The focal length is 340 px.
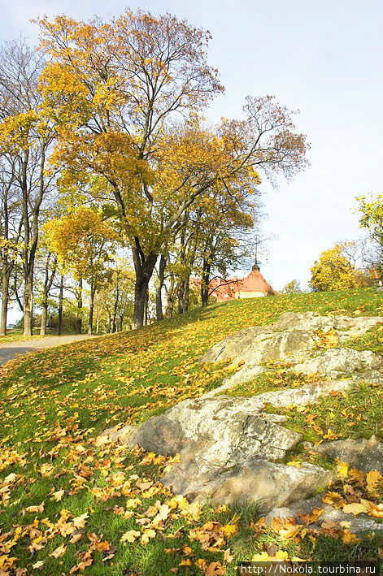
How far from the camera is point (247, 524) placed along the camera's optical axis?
10.8 feet

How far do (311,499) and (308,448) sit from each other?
0.78 m

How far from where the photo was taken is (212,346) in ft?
33.6

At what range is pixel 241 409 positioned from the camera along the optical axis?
204 inches

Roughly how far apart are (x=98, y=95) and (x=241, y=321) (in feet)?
42.1

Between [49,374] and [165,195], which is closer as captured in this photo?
[49,374]

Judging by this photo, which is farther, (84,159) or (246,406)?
(84,159)

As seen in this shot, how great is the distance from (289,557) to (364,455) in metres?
1.39

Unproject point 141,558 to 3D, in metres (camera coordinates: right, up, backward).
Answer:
(-0.47, -2.57, -3.23)

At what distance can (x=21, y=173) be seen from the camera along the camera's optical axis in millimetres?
24859

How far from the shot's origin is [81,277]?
19.0 meters

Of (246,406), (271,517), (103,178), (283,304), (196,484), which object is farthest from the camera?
(103,178)

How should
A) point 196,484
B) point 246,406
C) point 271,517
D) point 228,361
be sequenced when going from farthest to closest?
point 228,361, point 246,406, point 196,484, point 271,517

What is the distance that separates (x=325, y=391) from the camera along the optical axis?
5.14m

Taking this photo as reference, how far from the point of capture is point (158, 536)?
11.4ft

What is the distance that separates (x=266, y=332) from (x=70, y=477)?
592 cm

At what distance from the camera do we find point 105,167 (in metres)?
17.5

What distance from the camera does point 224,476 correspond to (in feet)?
13.4

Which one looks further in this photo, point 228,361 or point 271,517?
point 228,361

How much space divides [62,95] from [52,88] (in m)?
0.68

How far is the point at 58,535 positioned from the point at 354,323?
727cm

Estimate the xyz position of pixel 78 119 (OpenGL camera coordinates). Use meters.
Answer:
(-5.73, 8.58, -17.22)

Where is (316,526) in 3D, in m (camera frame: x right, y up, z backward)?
(1.12, -2.13, -3.04)
